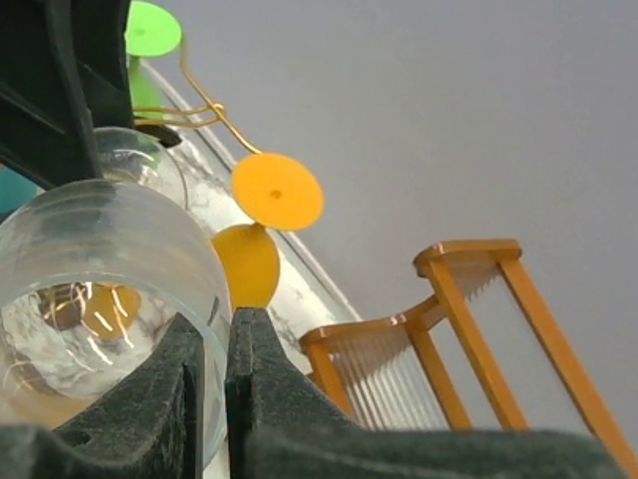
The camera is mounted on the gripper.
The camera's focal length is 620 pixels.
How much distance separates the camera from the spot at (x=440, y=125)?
680 mm
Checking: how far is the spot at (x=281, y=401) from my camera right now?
88 mm
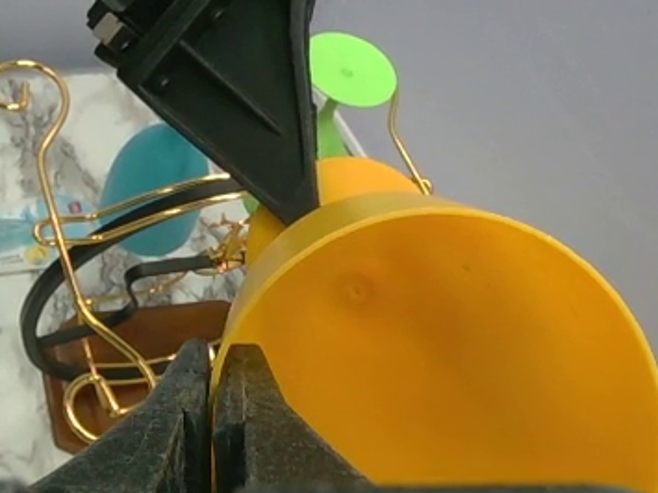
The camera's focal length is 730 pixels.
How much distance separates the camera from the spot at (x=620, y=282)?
696 mm
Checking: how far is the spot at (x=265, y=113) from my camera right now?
260 mm
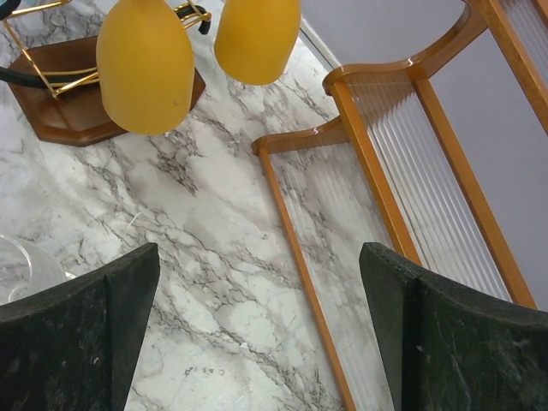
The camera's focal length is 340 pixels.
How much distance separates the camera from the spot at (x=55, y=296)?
86 mm
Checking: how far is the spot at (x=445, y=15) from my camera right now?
451 mm
